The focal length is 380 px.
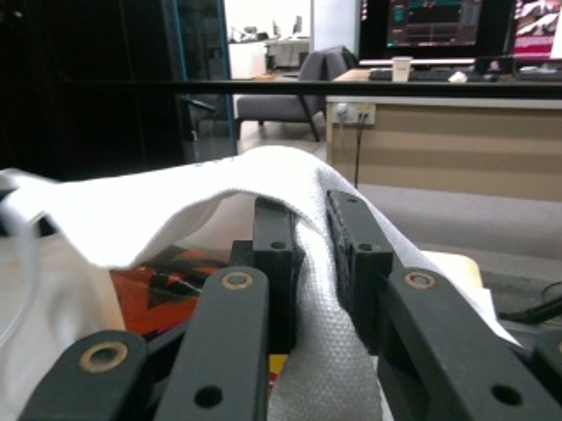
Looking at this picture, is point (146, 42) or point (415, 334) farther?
point (146, 42)

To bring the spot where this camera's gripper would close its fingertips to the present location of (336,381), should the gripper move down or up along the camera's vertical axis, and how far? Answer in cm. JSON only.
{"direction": "down", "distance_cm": 2.9}

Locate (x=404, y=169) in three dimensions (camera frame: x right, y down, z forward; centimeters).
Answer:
(50.6, -16.9, 155.3)

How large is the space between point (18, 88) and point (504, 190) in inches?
72.89

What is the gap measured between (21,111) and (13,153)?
6.21 inches

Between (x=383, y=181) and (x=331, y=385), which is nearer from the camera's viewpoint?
(x=331, y=385)

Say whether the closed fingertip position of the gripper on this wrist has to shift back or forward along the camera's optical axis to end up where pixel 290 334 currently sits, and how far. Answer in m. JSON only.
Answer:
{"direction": "back", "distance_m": 0.029}

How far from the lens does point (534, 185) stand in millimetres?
1437

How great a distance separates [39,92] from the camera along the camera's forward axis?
1.401m

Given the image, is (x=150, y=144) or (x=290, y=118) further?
(x=290, y=118)

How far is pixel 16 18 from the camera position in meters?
1.280

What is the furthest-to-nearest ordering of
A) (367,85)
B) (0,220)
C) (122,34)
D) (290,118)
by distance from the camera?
1. (290,118)
2. (122,34)
3. (367,85)
4. (0,220)

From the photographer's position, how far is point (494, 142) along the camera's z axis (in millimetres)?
1411

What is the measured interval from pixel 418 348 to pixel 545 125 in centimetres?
160.7

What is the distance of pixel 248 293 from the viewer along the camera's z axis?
6.8 centimetres

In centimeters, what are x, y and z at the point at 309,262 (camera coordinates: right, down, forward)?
(0.7, 1.2, 8.8)

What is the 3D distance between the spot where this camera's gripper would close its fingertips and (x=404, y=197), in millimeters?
2318

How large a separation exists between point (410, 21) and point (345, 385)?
1.819 metres

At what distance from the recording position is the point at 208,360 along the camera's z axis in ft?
0.175

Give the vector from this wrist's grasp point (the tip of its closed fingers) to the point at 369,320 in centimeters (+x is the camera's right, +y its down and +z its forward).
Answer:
(0.9, 1.7, -3.2)

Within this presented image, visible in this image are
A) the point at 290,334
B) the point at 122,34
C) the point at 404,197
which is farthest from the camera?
the point at 404,197

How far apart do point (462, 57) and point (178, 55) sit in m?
1.217

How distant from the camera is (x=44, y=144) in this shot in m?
1.467

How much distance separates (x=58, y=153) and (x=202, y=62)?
0.829 meters

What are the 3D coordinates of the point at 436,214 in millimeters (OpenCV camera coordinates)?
(856, 24, 2088)

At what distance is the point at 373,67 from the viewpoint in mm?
1700

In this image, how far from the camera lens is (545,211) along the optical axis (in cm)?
203.8
